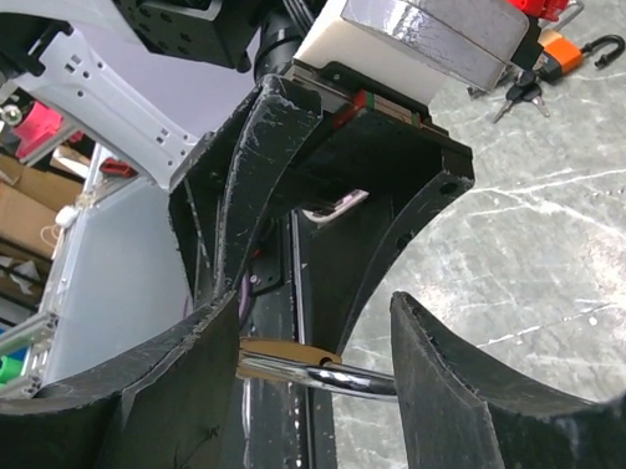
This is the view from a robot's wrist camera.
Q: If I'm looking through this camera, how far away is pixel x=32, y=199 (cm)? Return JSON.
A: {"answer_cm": 236.5}
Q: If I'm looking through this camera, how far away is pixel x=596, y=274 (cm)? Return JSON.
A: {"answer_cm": 41.0}
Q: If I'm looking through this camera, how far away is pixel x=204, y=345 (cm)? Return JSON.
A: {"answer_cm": 10.8}
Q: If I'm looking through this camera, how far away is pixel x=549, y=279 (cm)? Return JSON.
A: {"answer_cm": 43.1}
